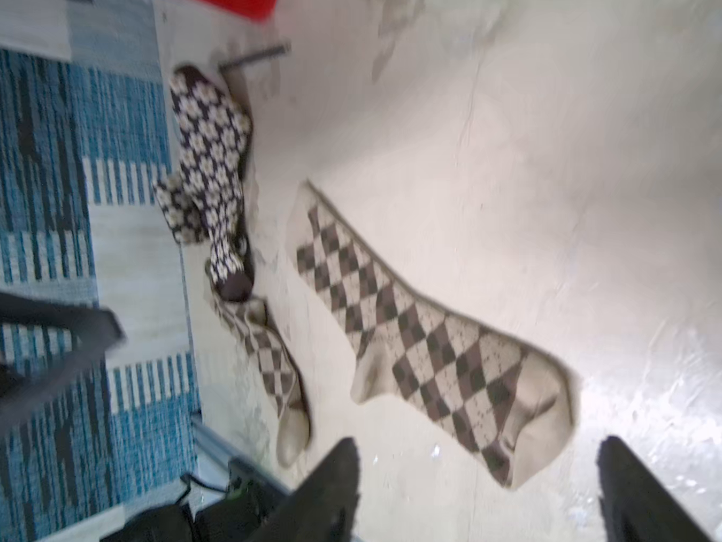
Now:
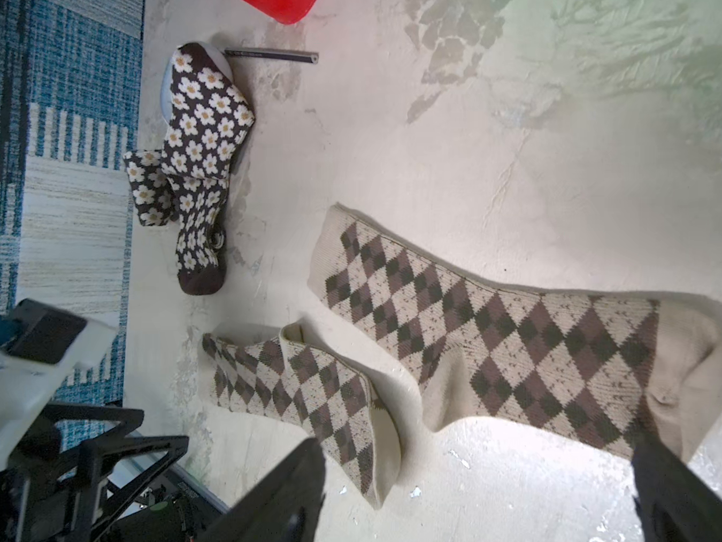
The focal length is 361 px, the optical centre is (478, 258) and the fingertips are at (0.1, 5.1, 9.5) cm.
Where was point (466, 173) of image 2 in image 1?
[431, 115]
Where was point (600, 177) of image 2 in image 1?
[560, 81]
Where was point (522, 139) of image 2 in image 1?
[477, 63]
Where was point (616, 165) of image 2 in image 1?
[574, 60]
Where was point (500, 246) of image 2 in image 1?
[473, 182]
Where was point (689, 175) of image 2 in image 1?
[653, 46]
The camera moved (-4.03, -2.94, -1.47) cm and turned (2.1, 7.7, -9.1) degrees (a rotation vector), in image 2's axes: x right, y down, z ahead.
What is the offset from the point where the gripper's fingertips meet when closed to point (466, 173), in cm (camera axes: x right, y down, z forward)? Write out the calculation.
Same point in image 1: (431, 115)
Lens distortion: small
Without the rotation = (431, 115) rotated by (-2.1, -7.7, 9.1) degrees = (404, 118)
Parallax in x = 404 - 466 = -62 px
Pixels from centre = 404 - 478 = -74 px
Depth = (focal length * move right - pixels from centre * move ahead) / parallax = (361 * (-4.03) - (-74) * (-1.47)) / (-62) = (-1454.83 - 108.78) / (-62) = -1563.61 / (-62) = 25.2 cm
Right of the camera ≈ -0.8 cm
Down from the camera ≈ -5.6 cm
From the fingertips = (right, down, depth) - fingertips = (-0.8, -5.6, 25.2) - (0.1, 5.1, 9.5) = (-0.9, -10.7, 15.7) cm
If I closed now, would that point be between the fingertips? no
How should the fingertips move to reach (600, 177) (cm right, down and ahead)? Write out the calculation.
Same point in image 1: (560, 81)
Lens distortion: small
Without the rotation = (560, 81) rotated by (-2.1, -7.7, 9.1) degrees = (534, 112)
Parallax in x = 534 - 600 = -66 px
Pixels from centre = 534 - 478 = 56 px
Depth = (focal length * move right - pixels from centre * move ahead) / parallax = (361 * (-4.03) - 56 * (-1.47)) / (-66) = (-1454.83 - (-82.32)) / (-66) = -1372.51 / (-66) = 20.8 cm
Right of the camera ≈ 7.1 cm
Down from the camera ≈ -4.4 cm
From the fingertips = (right, down, depth) - fingertips = (7.1, -4.4, 20.8) - (0.1, 5.1, 9.5) = (7.0, -9.5, 11.3) cm
If I closed now, would that point be between the fingertips? no
